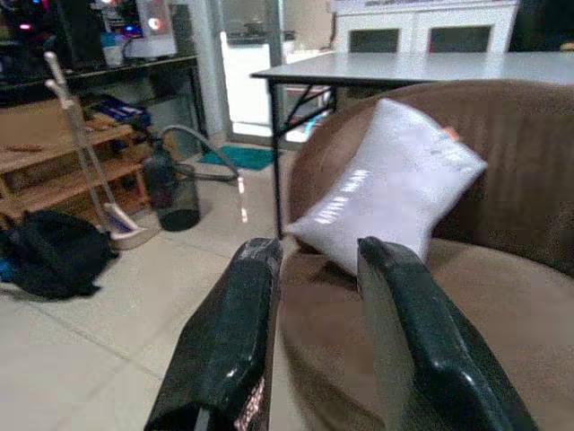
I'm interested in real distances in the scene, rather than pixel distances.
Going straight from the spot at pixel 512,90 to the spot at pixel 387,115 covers 12.0in.
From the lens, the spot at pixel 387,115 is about 31.5in away.
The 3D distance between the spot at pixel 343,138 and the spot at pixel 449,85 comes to 12.3in.
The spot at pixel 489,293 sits 27.6in from the camera.
